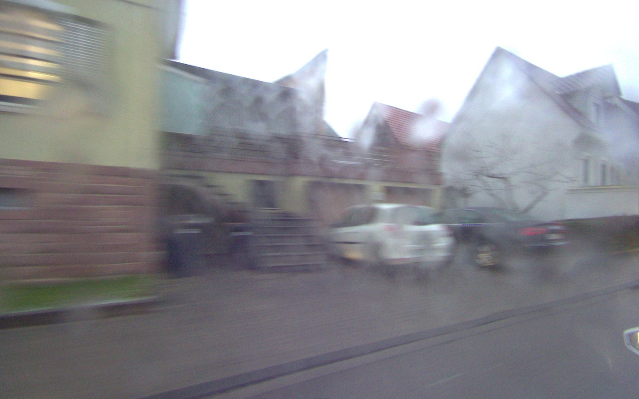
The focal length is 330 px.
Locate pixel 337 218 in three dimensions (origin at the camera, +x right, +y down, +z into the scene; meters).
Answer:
(0.40, 0.42, 8.60)

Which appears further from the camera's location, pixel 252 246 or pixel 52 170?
pixel 252 246

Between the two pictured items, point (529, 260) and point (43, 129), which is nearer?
point (43, 129)

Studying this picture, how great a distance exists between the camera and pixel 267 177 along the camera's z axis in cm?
986

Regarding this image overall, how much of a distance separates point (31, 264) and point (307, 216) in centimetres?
646

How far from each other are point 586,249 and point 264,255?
9425 millimetres

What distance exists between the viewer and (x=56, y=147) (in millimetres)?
5298

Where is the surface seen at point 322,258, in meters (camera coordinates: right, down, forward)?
(0.02, 1.25, 7.47)

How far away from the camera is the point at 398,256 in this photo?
6.37m

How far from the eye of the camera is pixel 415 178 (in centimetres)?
1152

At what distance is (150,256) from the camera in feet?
19.1

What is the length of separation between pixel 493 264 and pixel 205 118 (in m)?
8.23

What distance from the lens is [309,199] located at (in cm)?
1005

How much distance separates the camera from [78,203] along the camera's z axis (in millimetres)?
5370

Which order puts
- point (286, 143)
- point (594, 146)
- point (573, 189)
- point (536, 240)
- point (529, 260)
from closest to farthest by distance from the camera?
point (536, 240)
point (529, 260)
point (286, 143)
point (573, 189)
point (594, 146)

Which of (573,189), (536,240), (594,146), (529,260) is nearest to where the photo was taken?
(536,240)

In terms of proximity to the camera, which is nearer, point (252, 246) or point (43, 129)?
point (43, 129)

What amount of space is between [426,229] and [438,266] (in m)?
1.00

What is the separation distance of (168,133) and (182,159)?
75 cm

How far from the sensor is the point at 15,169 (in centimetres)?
505

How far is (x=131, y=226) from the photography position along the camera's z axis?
568 cm

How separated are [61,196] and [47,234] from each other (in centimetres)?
61

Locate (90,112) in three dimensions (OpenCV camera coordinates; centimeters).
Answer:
(-386, -144, 547)
